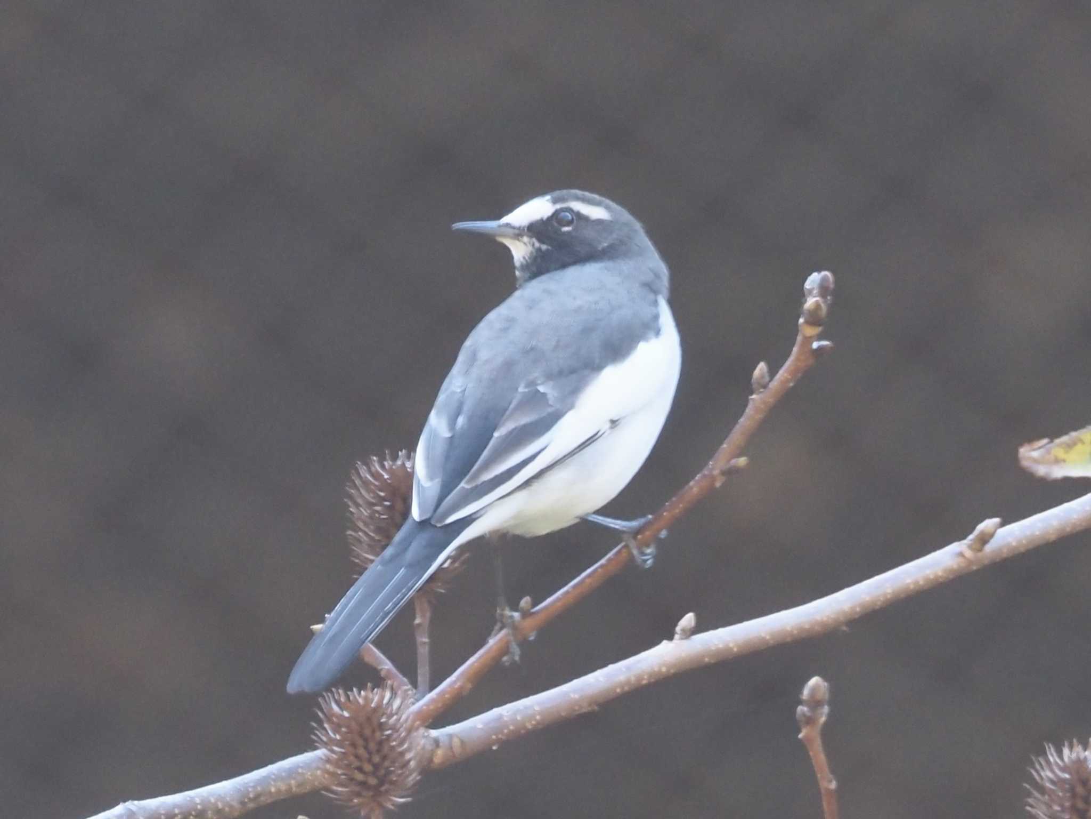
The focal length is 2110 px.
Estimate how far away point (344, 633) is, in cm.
55.0
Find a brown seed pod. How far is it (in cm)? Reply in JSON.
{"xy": [388, 514], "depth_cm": 59.4}
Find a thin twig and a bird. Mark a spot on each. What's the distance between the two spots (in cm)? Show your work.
Thin twig: at (661, 518), depth ~ 58.2 cm
Bird: at (528, 408), depth ~ 63.9 cm
Difference across the image ~ 4.8 cm
Depth difference = 63.9 - 58.2 = 5.7 cm
Total distance = sqrt(difference across the image**2 + depth difference**2) = sqrt(4.8**2 + 5.7**2) = 7.5 cm
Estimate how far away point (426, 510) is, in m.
0.588
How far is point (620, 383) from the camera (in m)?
0.660
